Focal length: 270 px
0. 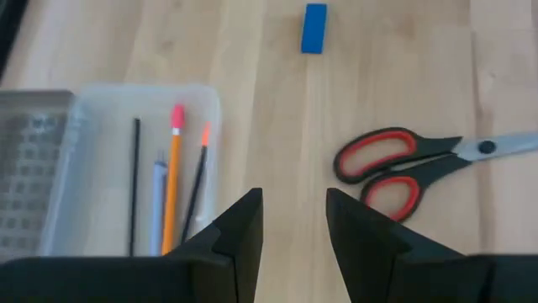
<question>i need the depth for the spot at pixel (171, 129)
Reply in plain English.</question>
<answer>It's roughly 10.1 inches from the lens.</answer>
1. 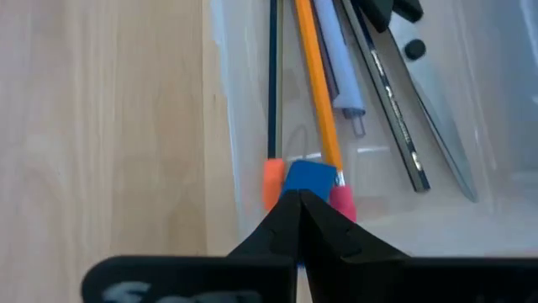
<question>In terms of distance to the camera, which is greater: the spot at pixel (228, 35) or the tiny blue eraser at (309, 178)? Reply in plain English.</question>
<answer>The spot at pixel (228, 35), by depth.</answer>
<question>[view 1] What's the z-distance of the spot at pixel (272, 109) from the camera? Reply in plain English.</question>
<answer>Approximately 5.6 inches.</answer>
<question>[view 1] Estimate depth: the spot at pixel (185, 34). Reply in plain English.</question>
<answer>It's about 6.0 inches away.</answer>
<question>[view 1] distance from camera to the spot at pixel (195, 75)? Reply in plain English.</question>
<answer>That's 5.9 inches.</answer>
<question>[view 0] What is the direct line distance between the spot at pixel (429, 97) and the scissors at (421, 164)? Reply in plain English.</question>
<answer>It comes to 2.4 inches.</answer>
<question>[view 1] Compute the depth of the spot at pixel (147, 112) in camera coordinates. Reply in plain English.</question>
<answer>Roughly 5.7 inches from the viewpoint.</answer>
